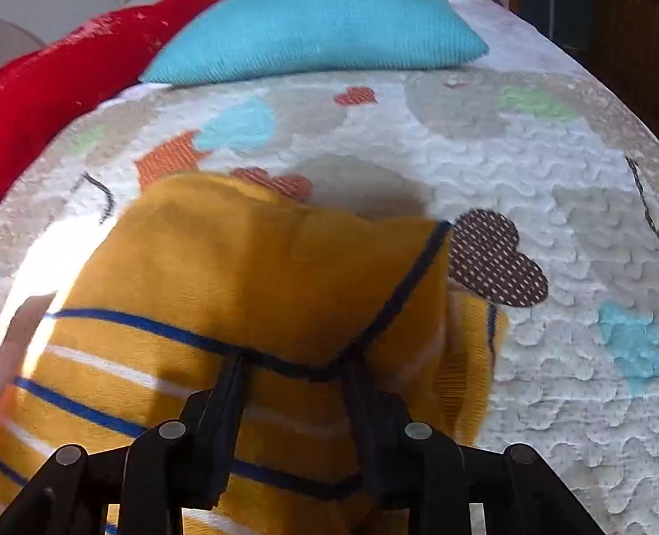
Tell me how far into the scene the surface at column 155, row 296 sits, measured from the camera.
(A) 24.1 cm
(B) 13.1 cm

B

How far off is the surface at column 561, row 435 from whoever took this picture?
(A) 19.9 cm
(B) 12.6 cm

B

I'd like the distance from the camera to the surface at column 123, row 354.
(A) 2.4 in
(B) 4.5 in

B

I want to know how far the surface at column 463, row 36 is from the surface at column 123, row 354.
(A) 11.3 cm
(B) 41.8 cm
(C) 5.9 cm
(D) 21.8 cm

B

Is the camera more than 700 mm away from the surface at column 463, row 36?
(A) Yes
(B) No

B

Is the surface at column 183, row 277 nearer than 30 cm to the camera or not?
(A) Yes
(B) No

A

